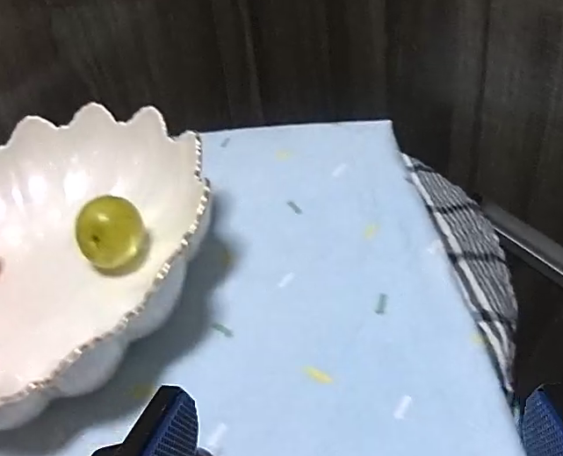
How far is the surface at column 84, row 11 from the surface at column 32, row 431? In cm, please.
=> Best guess: 46.3 cm.
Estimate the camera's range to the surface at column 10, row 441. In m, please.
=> Around 0.273 m.
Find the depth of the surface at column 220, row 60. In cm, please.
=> It's roughly 68.9 cm from the lens.
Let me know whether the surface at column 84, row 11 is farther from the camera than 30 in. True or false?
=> false
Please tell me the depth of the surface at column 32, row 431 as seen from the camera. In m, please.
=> It's 0.278 m away.
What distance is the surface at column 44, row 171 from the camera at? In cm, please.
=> Roughly 42.5 cm.
